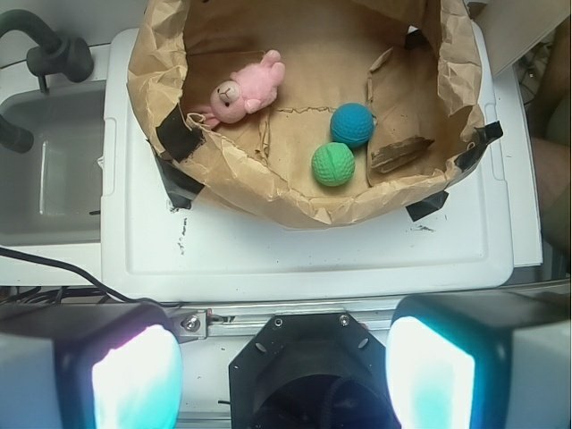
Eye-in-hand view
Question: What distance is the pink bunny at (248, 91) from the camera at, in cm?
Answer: ~26.7 centimeters.

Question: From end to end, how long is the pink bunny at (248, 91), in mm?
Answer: ~88 millimeters.

